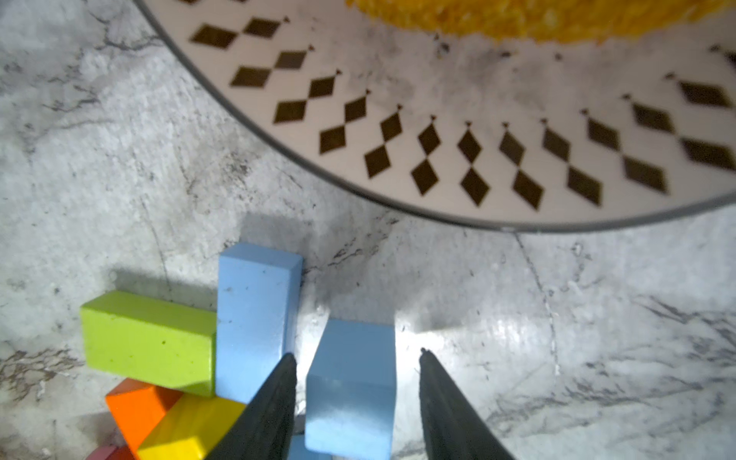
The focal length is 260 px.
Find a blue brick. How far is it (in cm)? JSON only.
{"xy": [351, 377], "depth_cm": 8.4}
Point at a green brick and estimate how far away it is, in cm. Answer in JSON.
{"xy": [149, 339], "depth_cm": 10.7}
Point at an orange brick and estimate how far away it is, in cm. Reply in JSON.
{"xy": [139, 403], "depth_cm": 11.6}
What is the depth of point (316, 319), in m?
0.114
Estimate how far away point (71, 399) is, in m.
0.141
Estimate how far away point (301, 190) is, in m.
0.103
